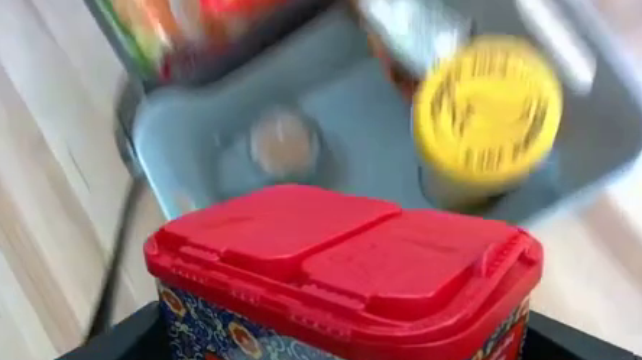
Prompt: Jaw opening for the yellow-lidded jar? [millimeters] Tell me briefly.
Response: Roughly 51 mm.

